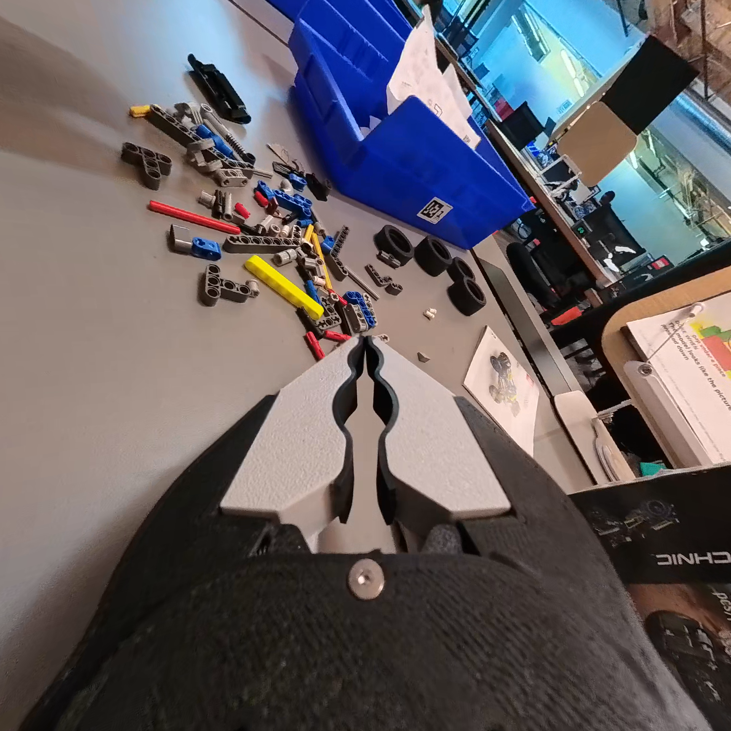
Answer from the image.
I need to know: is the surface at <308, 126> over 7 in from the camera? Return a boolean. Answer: true
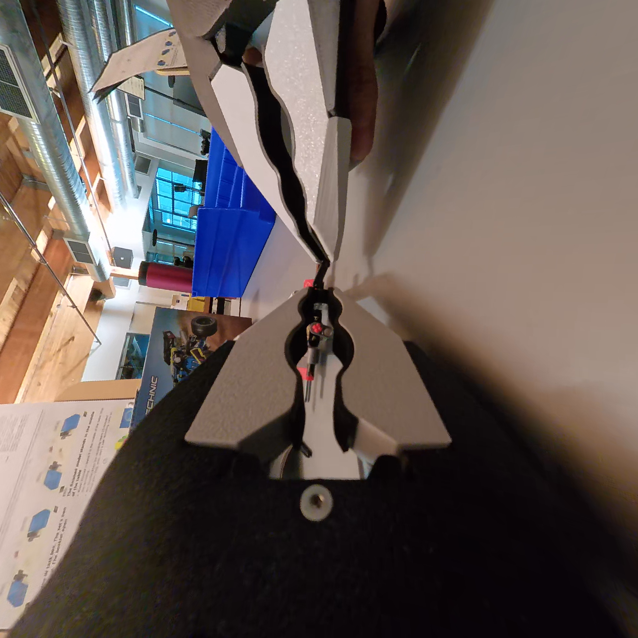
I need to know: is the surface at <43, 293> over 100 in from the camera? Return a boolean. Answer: true
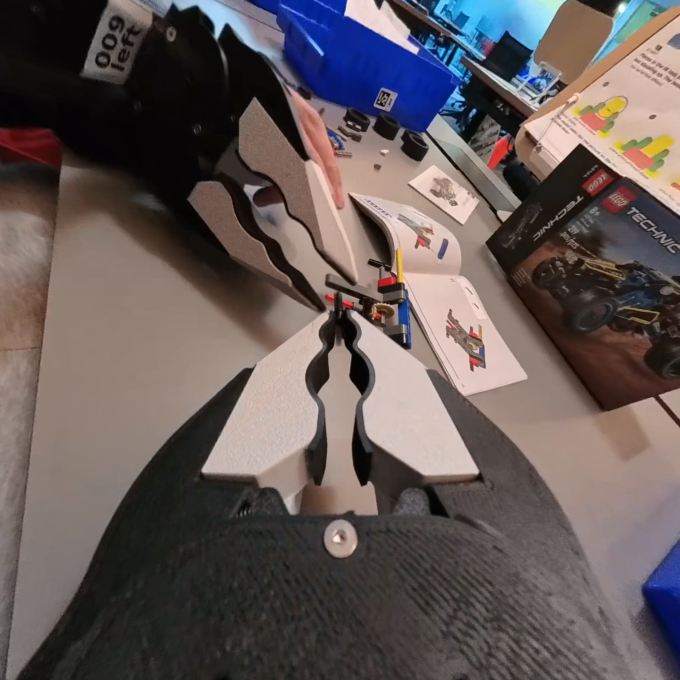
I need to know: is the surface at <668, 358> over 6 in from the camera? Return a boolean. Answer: true
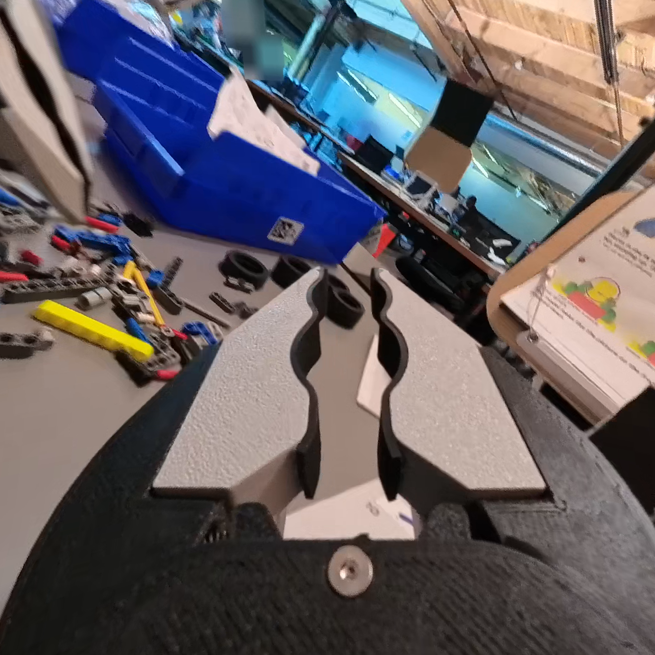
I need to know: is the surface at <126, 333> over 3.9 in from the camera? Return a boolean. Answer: true
